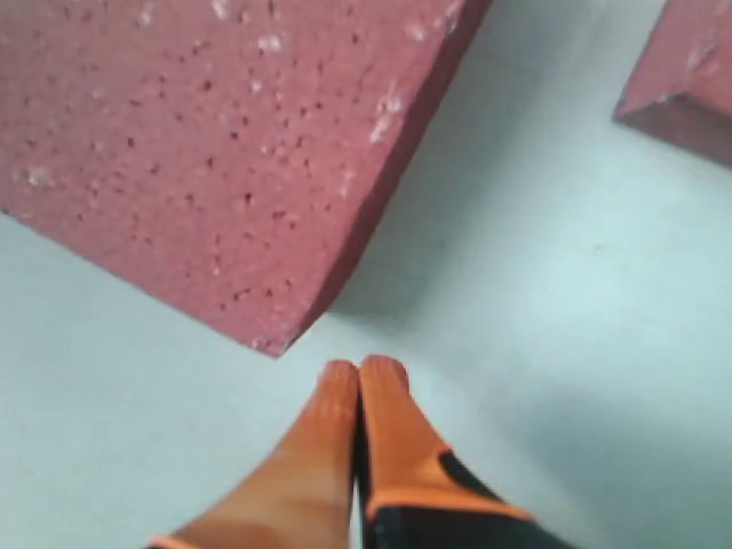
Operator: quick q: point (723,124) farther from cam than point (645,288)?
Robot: No
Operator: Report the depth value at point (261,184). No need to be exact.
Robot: 12 cm
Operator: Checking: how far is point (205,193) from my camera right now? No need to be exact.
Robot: 12 cm
